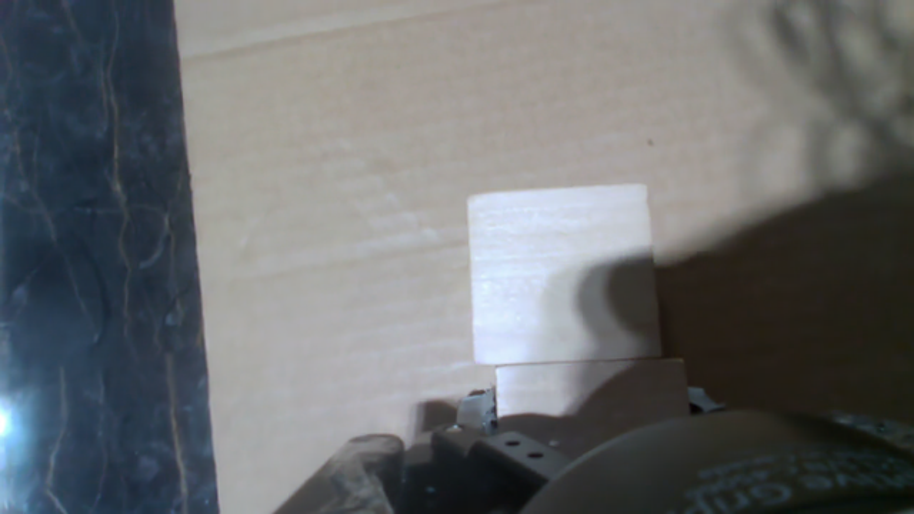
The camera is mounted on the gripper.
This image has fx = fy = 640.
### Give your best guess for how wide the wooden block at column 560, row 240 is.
About 4.7 centimetres.

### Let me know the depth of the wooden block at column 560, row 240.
Looks like 17.4 centimetres.

